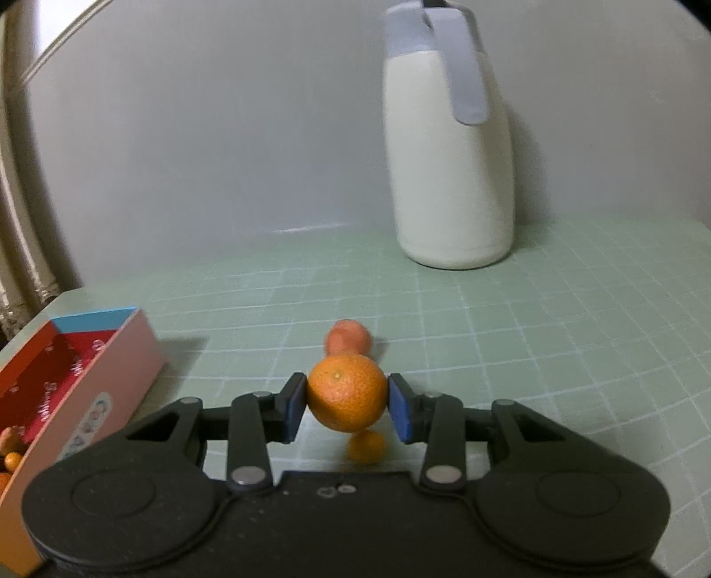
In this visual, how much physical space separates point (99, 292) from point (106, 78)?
0.380 meters

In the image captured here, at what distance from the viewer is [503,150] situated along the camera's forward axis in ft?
0.836

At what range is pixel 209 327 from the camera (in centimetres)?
30.0

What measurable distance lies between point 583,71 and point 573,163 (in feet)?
0.448

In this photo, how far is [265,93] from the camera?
35.8cm

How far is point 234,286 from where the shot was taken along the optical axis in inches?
14.50

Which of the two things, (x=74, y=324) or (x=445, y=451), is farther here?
(x=74, y=324)

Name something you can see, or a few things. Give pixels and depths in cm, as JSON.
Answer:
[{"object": "small orange", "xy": [347, 392], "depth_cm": 12.0}, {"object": "green grid mat", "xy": [533, 356], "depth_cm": 19.6}, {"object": "cream jug", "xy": [453, 169], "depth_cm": 25.6}, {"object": "open box", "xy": [89, 391], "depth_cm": 16.6}]

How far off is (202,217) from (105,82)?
32.7 cm

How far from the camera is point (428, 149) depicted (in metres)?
0.255

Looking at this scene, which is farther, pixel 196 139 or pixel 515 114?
pixel 196 139

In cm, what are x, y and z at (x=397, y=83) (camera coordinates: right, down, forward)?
(4.5, -19.3, 24.5)

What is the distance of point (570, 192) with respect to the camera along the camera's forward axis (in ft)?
1.175

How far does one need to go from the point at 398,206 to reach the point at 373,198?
0.339 ft

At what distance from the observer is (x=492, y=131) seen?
240 mm

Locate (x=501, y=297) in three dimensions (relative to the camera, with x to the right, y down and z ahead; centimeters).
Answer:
(13.1, -0.4, 25.9)

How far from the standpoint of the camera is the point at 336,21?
0.298m

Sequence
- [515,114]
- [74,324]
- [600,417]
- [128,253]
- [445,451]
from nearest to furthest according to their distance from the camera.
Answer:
[445,451] → [600,417] → [74,324] → [515,114] → [128,253]
